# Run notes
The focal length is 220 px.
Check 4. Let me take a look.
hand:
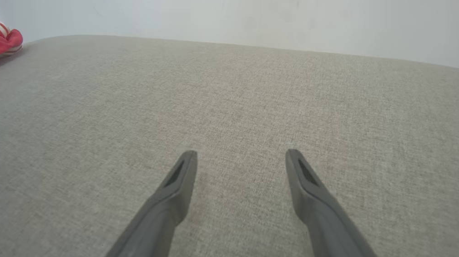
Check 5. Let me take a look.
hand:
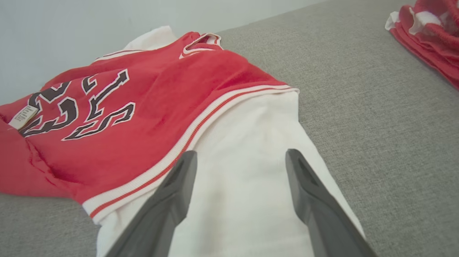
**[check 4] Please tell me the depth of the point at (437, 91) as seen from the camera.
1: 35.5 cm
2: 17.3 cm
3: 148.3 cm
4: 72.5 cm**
2

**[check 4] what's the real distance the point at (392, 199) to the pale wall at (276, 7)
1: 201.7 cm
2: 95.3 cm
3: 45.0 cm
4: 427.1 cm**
3

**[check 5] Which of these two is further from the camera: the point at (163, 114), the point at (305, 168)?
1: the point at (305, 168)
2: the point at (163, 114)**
2

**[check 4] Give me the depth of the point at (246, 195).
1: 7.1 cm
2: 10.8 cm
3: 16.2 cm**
2

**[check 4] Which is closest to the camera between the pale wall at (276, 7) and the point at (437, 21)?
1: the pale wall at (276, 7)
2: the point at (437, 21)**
2

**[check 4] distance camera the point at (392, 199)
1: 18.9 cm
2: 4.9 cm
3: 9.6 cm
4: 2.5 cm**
3

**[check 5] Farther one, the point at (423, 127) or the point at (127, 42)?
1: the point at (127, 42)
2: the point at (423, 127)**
1

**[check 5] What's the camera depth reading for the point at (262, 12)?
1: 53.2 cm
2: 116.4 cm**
1

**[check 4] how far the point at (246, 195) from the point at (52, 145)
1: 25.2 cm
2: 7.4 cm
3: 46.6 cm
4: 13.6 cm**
4

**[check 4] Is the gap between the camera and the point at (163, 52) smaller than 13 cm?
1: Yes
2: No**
2

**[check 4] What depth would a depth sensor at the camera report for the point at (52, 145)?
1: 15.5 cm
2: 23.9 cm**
1

